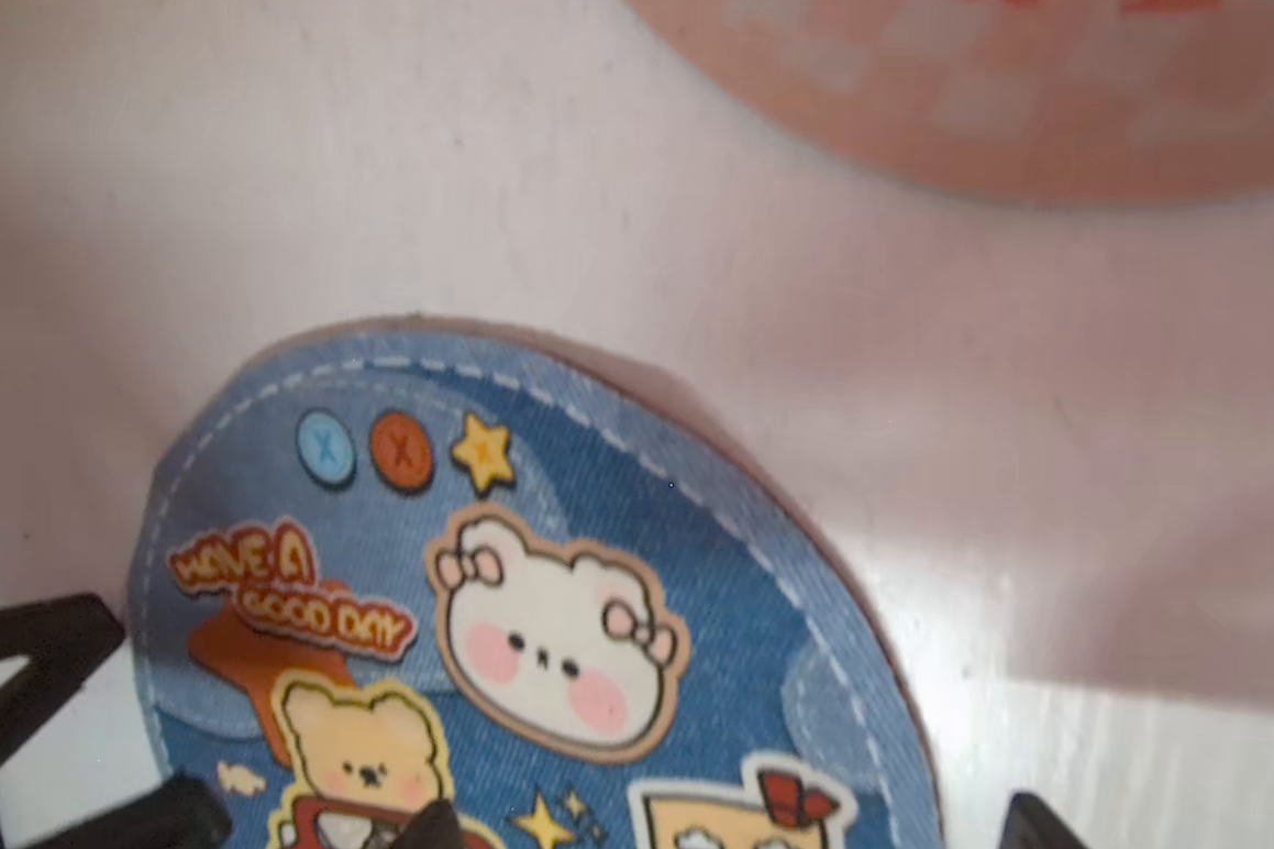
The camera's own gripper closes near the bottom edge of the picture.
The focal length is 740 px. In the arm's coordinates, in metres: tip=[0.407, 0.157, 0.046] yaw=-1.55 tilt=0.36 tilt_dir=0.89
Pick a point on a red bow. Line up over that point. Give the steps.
Red bow: pixel (799, 806)
Spot straight below the gripper: (801, 699)
Gap right in the image: about 0.001 m
Gap up in the image: about -0.020 m
Image right, in the arm's axes = (cos(yaw), sin(yaw)) = (cos(-1.55), sin(-1.55)) = (0.021, -1.000)
Image up, in the arm's axes = (-sin(yaw), cos(yaw)) = (1.000, 0.021)
Move = gap right * image right + gap up * image up = 0.001 * (0.021, -1.000) + (-0.020) * (1.000, 0.021) = (-0.020, -0.001) m
Target = tip + move = (0.407, 0.157) + (-0.020, -0.001) = (0.387, 0.156) m
Distance to move = sqrt((-0.020)^2 + (-0.001)^2) = 0.02002 m
Lined up before the move (within 0.02 m)? 0.02002 >= 0.02, so no
